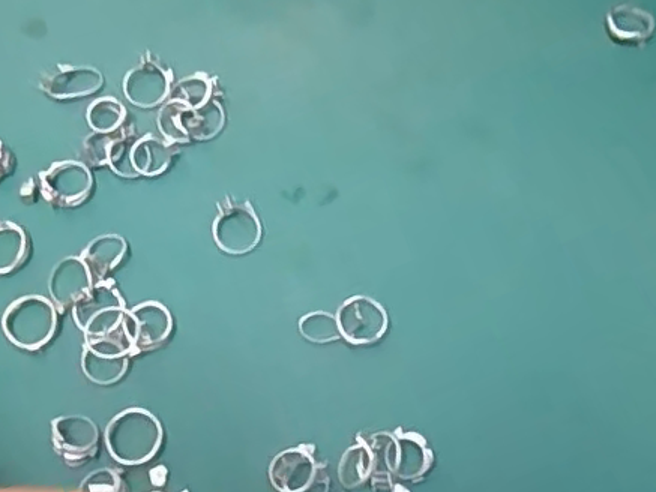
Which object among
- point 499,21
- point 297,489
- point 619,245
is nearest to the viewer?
point 297,489

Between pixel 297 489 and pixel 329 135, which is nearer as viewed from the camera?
pixel 297 489

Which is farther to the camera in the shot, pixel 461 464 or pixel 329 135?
pixel 329 135

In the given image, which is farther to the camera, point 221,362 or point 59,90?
point 59,90

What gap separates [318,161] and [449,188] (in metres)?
0.06

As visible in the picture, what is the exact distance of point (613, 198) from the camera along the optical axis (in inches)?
14.26

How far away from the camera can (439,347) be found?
0.34 metres

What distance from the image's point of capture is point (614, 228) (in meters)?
0.36

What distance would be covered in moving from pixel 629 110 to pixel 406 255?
0.384ft

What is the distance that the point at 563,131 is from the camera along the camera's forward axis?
1.227ft

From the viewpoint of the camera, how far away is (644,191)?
1.195 feet

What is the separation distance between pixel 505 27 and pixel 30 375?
9.99 inches

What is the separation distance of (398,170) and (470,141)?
3.3 cm

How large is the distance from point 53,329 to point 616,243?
228mm

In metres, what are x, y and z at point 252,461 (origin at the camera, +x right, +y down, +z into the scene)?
(-0.028, 0.081, 0.327)

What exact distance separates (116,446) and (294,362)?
7.6 cm

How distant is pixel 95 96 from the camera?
388 millimetres

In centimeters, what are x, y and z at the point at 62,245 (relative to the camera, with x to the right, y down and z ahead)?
(-11.2, 0.0, 36.2)

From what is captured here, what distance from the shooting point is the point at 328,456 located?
0.33 meters

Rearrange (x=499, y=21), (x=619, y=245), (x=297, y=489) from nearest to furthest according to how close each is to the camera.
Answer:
(x=297, y=489), (x=619, y=245), (x=499, y=21)

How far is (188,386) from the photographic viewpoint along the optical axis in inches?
13.37

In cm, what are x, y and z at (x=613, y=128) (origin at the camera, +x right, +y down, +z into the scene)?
(12.0, -5.0, 37.6)

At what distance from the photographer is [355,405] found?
0.33 m
